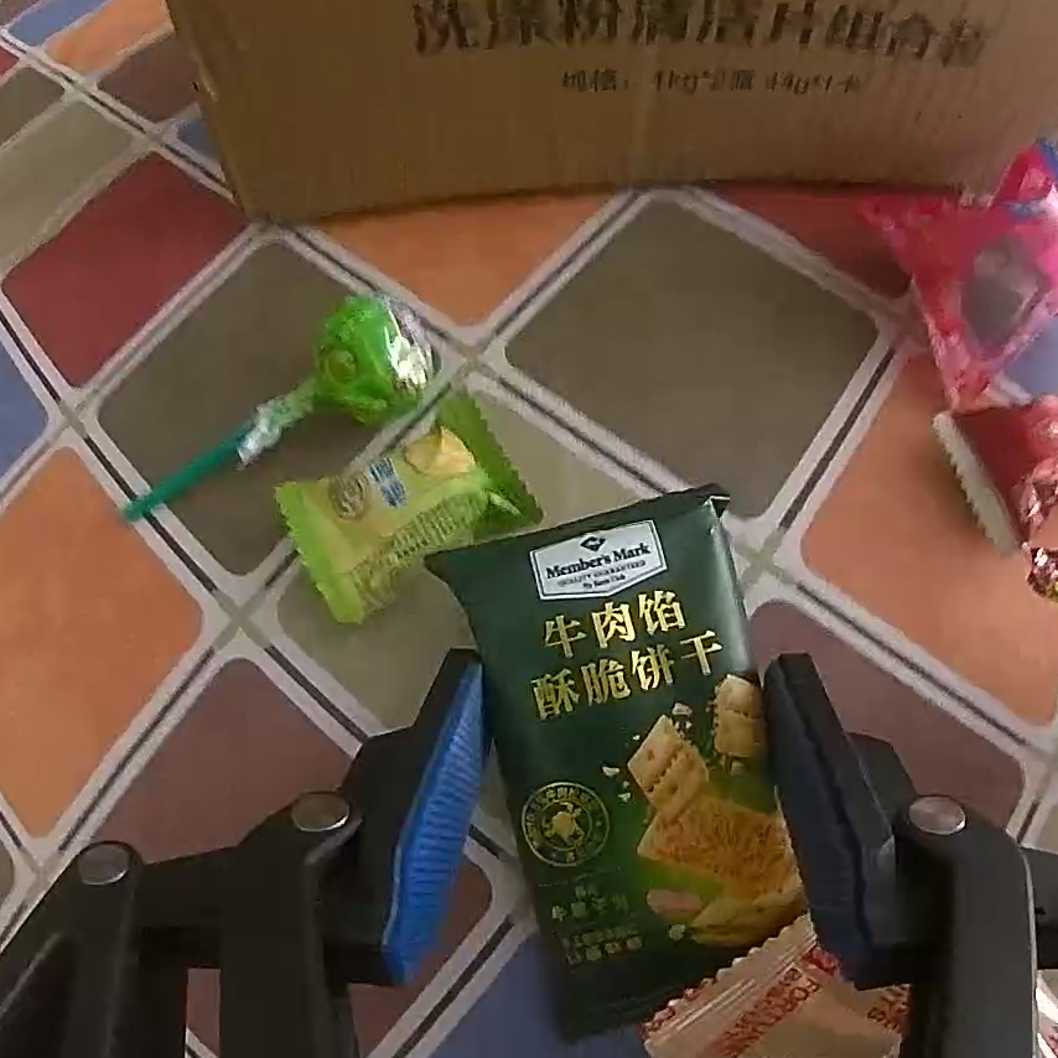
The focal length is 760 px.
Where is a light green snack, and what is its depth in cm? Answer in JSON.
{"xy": [446, 488], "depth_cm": 13.2}
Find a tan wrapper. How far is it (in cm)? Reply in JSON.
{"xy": [783, 1036], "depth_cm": 8.5}
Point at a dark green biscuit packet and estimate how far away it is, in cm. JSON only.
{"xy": [625, 722], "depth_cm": 10.9}
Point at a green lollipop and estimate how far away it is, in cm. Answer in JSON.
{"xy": [377, 359], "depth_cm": 13.4}
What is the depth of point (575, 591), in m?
0.116
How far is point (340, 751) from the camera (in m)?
0.123
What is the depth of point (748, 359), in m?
0.166
